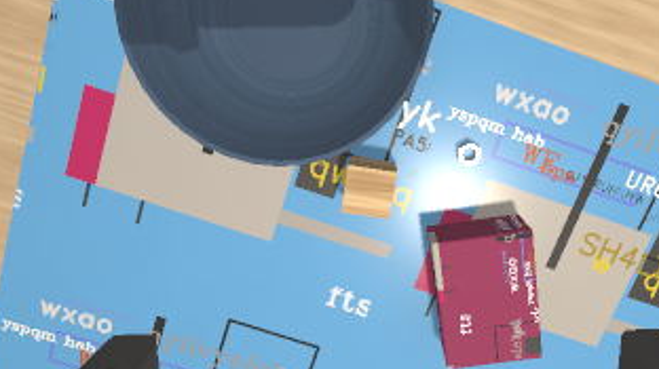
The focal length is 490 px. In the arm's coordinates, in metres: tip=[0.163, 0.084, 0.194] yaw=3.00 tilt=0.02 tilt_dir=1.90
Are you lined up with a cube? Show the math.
Cube: pixel (370, 186)
Spot straight below the gripper: (383, 170)
Gap right in the image ~ -0.008 m
Gap up in the image ~ -0.010 m
Image right, in the arm's axes = (cos(yaw), sin(yaw)) = (cos(3.00), sin(3.00)) = (-0.990, 0.141)
Image up, in the arm's axes = (-sin(yaw), cos(yaw)) = (-0.141, -0.990)
Move = gap right * image right + gap up * image up = -0.008 * (-0.990, 0.141) + (-0.010) * (-0.141, -0.990) = (0.009, 0.009) m
New position = tip + move = (0.163, 0.084) + (0.009, 0.009) = (0.172, 0.093) m
Length of the move = sqrt(0.009**2 + 0.009**2) = 0.013 m
Lined up (within 0.02 m)? 0.013 < 0.02, so yes
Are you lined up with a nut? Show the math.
Nut: pixel (474, 159)
Spot straight below the gripper: (383, 170)
Gap right in the image ~ 0.055 m
Gap up in the image ~ 0.001 m
Image right, in the arm's axes = (cos(yaw), sin(yaw)) = (cos(3.00), sin(3.00)) = (-0.990, 0.141)
Image up, in the arm's axes = (-sin(yaw), cos(yaw)) = (-0.141, -0.990)
Move = gap right * image right + gap up * image up = 0.055 * (-0.990, 0.141) + 0.001 * (-0.141, -0.990) = (-0.055, 0.007) m
New position = tip + move = (0.163, 0.084) + (-0.055, 0.007) = (0.108, 0.091) m
Length of the move = sqrt((-0.055)**2 + 0.007**2) = 0.055 m
Lined up (within 0.02 m)? 0.055 >= 0.02, so no
